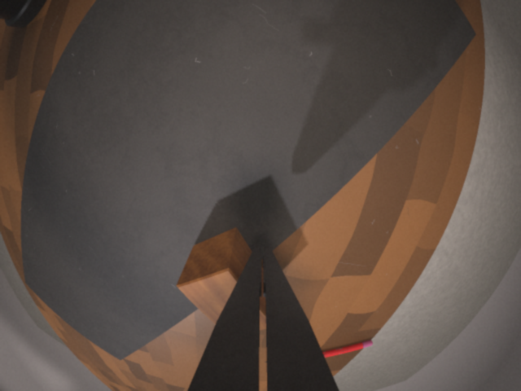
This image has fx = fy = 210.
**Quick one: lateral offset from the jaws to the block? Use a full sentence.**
Seen from the wrist camera, the block is offset from the fingertips by 0.024 m left.

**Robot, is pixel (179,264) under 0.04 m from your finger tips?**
No

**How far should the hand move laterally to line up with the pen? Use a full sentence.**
The TCP must translate sideways to align with the pen, by 0.115 m right.

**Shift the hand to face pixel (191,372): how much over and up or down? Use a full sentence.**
In the plane perpendicular to the gripper's axis, the tool must move to align with pixel (191,372) by 0.116 m left and 0.304 m down.

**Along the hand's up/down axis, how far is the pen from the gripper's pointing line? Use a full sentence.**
In the tool frame, the up-or-down offset from the tool line to the pen is 0.204 m down.

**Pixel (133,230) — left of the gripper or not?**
Yes

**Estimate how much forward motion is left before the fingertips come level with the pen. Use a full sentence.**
The approach-axis offset between the TCP and the pen is 0.037 m.

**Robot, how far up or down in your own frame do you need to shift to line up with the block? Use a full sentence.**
To bring the jaws onto the block vertically in the wrist view, the gripper should travel 0.012 m down.

